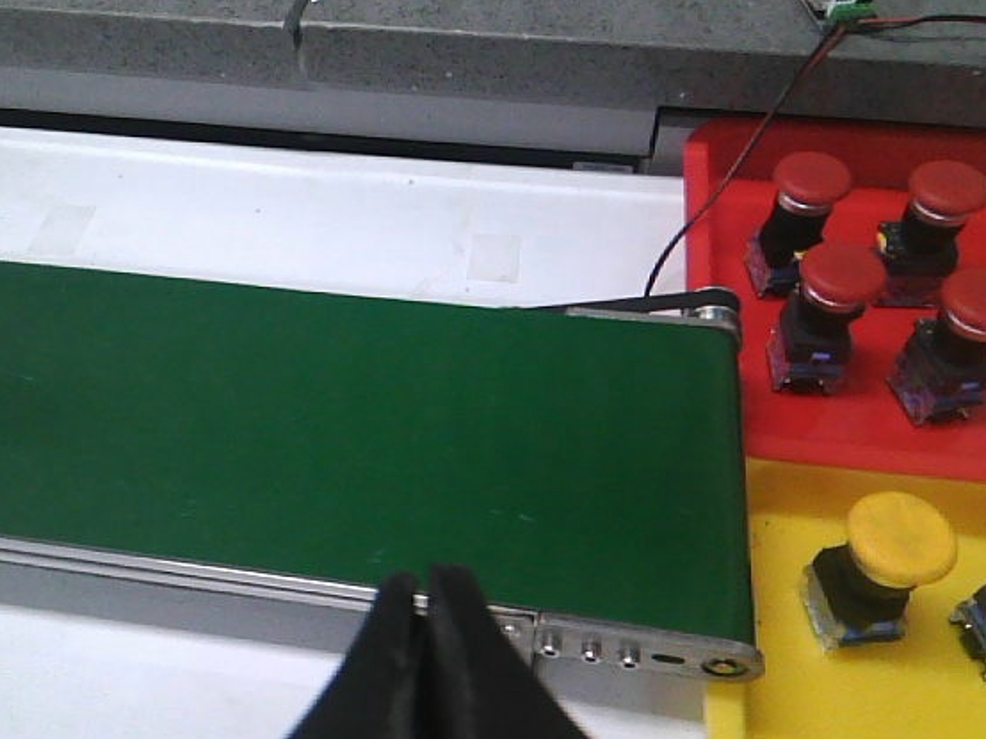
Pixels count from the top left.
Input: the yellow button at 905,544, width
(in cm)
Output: roughly 3.7 centimeters
